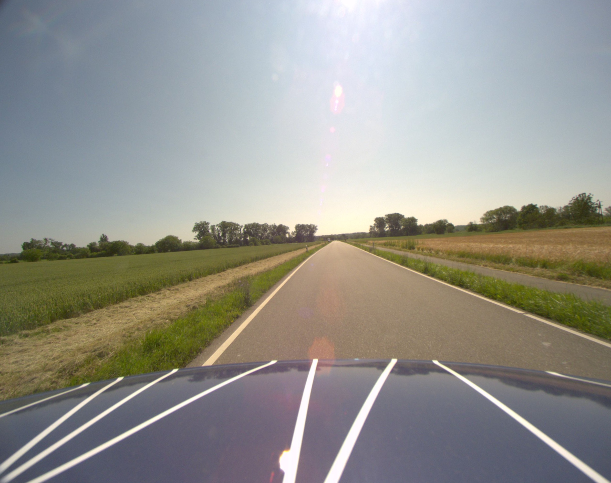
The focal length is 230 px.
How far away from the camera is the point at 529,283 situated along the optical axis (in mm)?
8066

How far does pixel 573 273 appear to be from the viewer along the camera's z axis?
801 cm

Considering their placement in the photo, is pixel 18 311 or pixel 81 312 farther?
pixel 81 312

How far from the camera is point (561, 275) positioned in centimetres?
833

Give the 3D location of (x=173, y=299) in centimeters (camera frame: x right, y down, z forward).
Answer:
(-562, 251, 1027)

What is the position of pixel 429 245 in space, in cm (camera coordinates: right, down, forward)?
(1367, 42, 2499)

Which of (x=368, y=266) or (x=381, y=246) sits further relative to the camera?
(x=381, y=246)

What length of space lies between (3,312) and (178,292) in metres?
5.36

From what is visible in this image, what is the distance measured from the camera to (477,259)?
44.2 feet

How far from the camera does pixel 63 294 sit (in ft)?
37.1

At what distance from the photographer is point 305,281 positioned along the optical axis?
930 cm

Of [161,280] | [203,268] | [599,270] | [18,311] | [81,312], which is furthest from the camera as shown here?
[203,268]

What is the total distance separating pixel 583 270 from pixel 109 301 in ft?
60.1

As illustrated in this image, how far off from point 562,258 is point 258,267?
1874 cm

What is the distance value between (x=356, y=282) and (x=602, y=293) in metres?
7.08

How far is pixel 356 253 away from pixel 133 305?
1859 centimetres

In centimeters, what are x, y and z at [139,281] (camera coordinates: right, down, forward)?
(-886, 214, 1297)

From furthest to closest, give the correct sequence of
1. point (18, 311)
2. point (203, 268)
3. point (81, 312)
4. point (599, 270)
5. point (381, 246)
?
1. point (381, 246)
2. point (203, 268)
3. point (81, 312)
4. point (18, 311)
5. point (599, 270)

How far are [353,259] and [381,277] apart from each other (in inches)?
314

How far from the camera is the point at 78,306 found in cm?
921

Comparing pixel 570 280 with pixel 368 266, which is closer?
pixel 570 280

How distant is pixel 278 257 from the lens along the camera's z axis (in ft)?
107

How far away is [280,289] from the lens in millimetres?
8286
